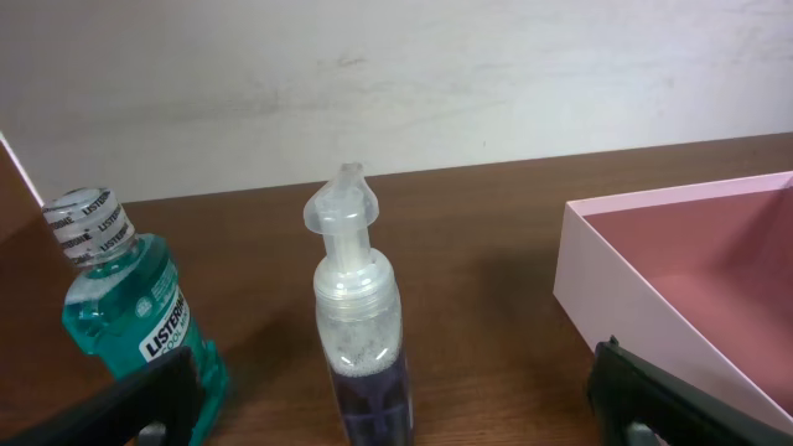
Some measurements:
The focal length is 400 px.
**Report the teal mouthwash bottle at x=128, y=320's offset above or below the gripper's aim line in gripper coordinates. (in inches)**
The TCP, moving up or down in the tool frame to center on the teal mouthwash bottle at x=128, y=320, needs to go 2.6 in down.

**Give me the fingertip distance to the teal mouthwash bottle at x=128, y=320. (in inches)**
The Euclidean distance from the gripper fingertips to the teal mouthwash bottle at x=128, y=320 is 7.2 in.

